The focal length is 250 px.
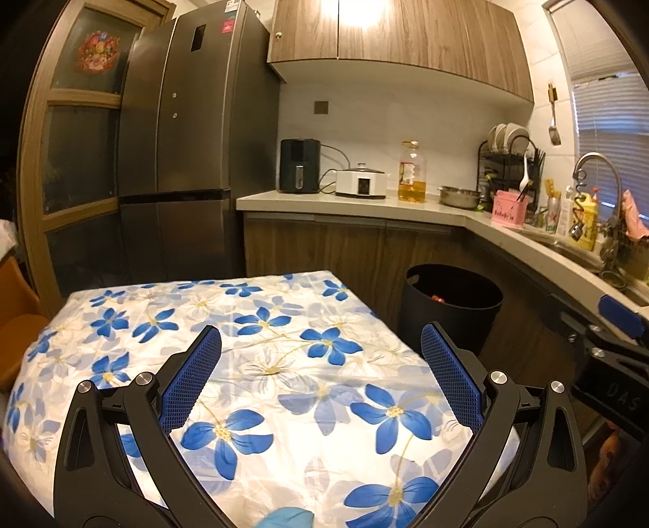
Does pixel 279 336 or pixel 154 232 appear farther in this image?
pixel 154 232

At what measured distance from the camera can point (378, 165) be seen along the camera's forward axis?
1.396m

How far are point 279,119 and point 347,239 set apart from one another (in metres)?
0.957

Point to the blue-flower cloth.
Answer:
(264, 366)

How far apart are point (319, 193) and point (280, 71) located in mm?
775

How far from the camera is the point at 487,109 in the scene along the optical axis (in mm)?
1149

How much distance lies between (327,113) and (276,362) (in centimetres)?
145.1

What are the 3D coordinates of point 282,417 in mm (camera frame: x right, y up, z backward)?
(-46, -186, -244)

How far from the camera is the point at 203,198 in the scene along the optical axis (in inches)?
35.35

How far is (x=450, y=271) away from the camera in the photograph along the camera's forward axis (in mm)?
550

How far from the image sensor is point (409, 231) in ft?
3.177

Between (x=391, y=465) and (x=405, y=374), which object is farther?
(x=405, y=374)

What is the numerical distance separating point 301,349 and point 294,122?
56.00 inches

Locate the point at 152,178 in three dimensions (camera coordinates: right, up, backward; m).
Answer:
(-0.765, 0.363, -0.883)

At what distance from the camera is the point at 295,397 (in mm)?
273

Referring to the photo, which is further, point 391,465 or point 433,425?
point 433,425

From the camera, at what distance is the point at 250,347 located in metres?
0.352

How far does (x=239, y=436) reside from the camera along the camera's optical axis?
0.210 metres

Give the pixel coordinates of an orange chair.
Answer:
(16, 325)

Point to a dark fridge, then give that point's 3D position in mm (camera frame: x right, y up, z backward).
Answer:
(183,163), at (-570, 392, -847)
